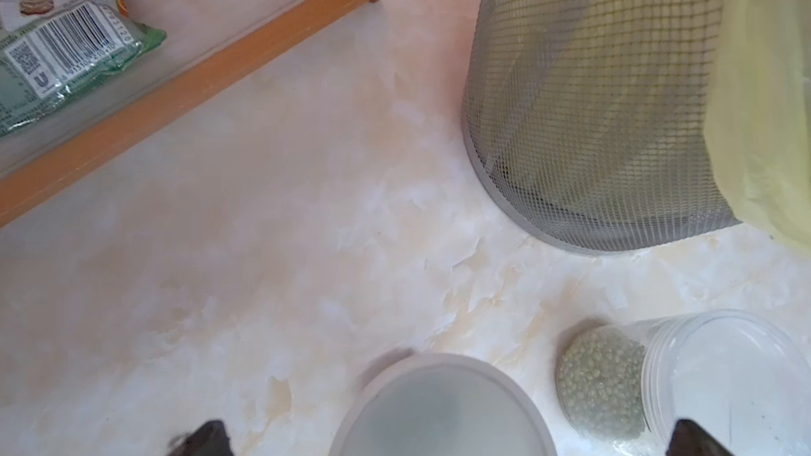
If a cover slid in from the right edge of the image, would the jar be hidden after or before the green packet at <23, 29>?
Before.
Sorting the green packet at <23, 29> and the jar by pixel x in descending order, which comes first, the jar or the green packet at <23, 29>?
The jar.
Suppose a person claims the green packet at <23, 29> is farther from the lens than the jar. Is that person right or wrong?
Right.
In the OpenGL convention, where the camera looks down the negative z axis, which object has a z value nearer to zero, the jar or the green packet at <23, 29>?
The jar.
